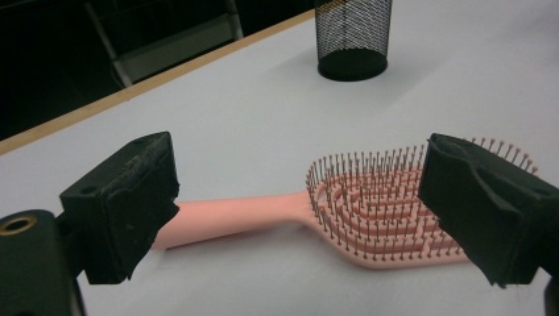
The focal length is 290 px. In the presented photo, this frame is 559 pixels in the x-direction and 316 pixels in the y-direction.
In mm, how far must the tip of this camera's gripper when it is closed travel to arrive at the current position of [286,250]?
84

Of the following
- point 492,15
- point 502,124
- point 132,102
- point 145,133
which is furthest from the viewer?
point 492,15

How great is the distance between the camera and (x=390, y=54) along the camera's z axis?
36.8cm

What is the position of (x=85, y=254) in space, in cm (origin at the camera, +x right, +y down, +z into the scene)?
(-4.6, 2.3, 6.6)

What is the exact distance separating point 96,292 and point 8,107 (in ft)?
5.782

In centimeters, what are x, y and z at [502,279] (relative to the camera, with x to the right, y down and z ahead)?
(5.0, 2.7, 6.3)

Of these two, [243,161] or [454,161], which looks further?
[243,161]

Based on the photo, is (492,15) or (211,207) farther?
(492,15)

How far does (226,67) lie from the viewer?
1.366 ft

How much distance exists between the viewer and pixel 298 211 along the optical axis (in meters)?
0.175

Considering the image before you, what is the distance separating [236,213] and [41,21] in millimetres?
1584

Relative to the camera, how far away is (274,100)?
321 millimetres

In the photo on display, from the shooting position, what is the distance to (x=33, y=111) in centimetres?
141.7

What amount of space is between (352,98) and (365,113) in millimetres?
34

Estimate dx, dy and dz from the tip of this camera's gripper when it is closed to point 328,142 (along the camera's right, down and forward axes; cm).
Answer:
(3.3, -1.5, 13.8)

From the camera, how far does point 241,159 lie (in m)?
0.249

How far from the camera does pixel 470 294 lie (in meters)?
0.142

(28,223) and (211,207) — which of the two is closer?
(28,223)

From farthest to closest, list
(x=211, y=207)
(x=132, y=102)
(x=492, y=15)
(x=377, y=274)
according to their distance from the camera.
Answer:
(x=492, y=15) > (x=132, y=102) > (x=211, y=207) > (x=377, y=274)

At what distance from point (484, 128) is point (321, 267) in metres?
0.185

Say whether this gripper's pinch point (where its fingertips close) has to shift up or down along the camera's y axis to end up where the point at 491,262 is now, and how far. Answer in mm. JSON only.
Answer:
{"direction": "down", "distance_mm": 23}

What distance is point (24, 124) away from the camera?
1460 mm

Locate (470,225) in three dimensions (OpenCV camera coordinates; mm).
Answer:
(48, 17, 72)

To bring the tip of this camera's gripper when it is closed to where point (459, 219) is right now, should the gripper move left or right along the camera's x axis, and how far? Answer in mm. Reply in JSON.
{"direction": "right", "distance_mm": 38}

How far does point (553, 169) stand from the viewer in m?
0.194

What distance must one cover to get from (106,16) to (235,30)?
700 millimetres

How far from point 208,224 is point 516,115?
0.873 ft
